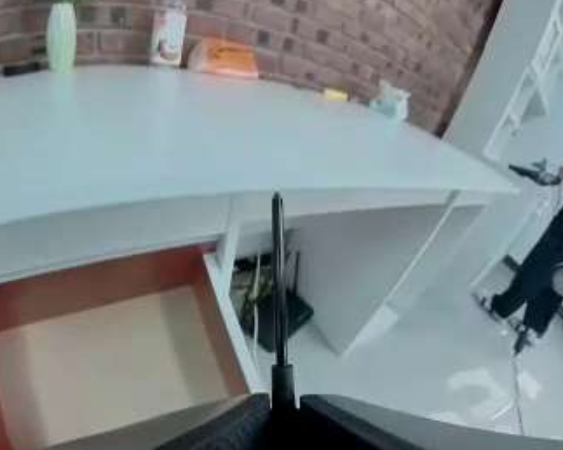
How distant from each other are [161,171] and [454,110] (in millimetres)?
1720

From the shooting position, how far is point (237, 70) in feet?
1.931

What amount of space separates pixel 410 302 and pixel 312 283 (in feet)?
1.319

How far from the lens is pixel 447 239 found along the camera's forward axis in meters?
0.802

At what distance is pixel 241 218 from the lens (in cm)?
24.7

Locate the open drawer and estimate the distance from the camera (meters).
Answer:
(91, 363), 0.235 meters

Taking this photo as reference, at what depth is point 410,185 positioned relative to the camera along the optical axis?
9.40 inches

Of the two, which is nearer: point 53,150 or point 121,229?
point 53,150

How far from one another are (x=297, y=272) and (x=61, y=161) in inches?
36.99

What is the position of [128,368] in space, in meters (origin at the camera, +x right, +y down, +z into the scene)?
(-0.179, 0.161, 0.250)

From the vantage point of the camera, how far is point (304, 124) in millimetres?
314

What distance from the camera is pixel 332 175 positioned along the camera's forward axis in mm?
191

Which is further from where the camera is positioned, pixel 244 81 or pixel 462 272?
pixel 462 272

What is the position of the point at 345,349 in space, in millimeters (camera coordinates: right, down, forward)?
(229, 433, 841)

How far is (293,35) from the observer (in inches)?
27.43

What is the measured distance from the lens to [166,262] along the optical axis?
256mm

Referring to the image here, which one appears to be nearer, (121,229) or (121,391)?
(121,229)

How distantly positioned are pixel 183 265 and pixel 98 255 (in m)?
0.104
